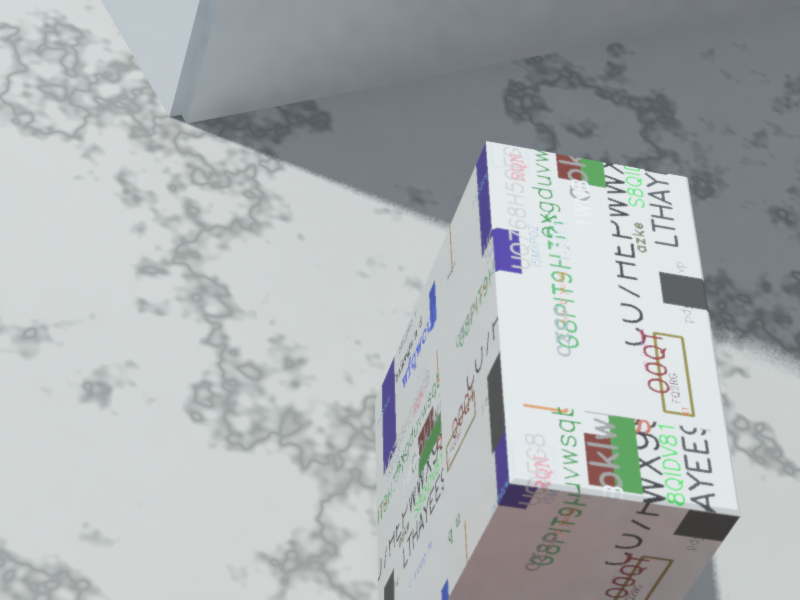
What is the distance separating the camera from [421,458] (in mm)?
459

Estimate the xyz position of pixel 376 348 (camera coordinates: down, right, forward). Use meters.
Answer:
(0.013, -0.006, 0.530)

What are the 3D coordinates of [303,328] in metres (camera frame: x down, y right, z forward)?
(0.007, -0.025, 0.527)

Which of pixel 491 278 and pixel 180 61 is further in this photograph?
pixel 180 61

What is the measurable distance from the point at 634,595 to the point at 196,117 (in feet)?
0.691

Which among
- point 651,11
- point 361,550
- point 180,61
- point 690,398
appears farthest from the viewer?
point 651,11

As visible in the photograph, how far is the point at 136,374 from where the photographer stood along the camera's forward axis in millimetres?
503

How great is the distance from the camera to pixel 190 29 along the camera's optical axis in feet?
1.772

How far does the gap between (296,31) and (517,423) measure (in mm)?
194

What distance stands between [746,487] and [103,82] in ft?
0.680

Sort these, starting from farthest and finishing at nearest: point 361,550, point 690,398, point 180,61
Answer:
1. point 180,61
2. point 361,550
3. point 690,398

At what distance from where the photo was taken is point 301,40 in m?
0.560

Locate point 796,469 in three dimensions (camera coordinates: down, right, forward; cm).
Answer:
(4.5, 10.6, 54.2)

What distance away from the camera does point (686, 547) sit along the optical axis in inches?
15.97

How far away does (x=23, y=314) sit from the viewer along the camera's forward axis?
506 millimetres

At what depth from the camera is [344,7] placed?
55.8cm

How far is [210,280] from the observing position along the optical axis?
530mm

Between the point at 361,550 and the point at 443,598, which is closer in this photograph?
the point at 443,598

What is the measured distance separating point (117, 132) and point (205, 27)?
0.129 ft

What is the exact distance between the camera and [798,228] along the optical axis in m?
0.604

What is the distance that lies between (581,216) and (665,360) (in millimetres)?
40

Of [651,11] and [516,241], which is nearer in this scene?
[516,241]

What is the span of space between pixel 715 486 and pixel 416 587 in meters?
0.079
